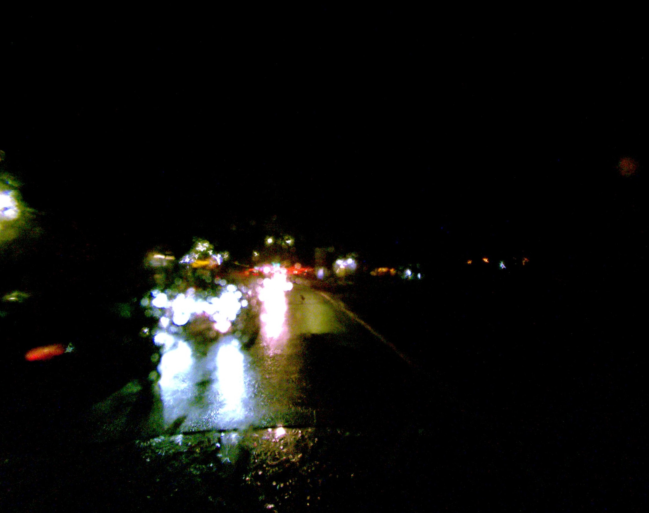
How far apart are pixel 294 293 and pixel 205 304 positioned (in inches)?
668

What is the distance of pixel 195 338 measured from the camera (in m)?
8.30

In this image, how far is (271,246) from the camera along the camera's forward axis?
79818 millimetres

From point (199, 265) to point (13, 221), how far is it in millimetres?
8746

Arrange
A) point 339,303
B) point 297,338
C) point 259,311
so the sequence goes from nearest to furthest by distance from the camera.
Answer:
point 297,338, point 259,311, point 339,303

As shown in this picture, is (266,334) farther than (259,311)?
No

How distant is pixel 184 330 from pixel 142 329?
5.03m

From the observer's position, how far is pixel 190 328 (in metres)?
8.37

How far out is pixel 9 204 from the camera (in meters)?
12.7

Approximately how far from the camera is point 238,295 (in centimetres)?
990

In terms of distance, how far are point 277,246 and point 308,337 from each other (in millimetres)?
72675

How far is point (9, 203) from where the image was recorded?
12.9 meters

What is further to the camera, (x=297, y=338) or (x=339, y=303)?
(x=339, y=303)

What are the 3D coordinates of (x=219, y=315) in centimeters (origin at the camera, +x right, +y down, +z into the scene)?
(-321, 181, 865)

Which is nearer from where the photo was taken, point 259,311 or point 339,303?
point 259,311

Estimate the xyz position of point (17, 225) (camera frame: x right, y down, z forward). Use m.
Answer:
(-12.52, -1.25, 11.50)

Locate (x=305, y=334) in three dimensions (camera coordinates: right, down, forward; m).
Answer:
(-0.56, 2.25, 8.24)

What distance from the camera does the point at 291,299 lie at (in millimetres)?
19927

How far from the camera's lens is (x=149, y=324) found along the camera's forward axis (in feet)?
14.2

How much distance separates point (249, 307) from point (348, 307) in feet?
15.1

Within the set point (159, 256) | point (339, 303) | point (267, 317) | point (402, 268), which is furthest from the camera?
point (402, 268)

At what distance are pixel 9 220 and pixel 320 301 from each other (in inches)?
574

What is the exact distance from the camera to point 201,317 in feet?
27.7
